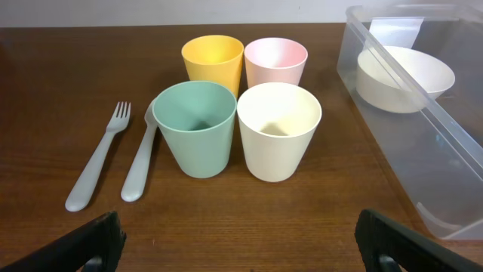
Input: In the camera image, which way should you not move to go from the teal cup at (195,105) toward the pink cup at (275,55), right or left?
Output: left
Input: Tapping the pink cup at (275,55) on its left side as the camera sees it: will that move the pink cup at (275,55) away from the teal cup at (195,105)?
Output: yes
